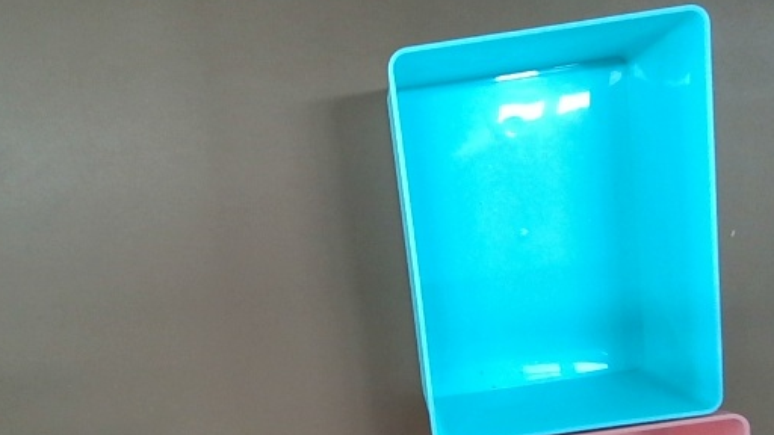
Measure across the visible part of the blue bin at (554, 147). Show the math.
Real span ≈ 32.0 cm
Opposite edges: (544, 27), (593, 428)
Span in pixels = sqrt((593 - 544)^2 + (428 - 27)^2) = 404 px
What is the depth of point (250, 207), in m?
0.55
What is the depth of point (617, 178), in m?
0.55
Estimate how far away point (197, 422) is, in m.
0.59
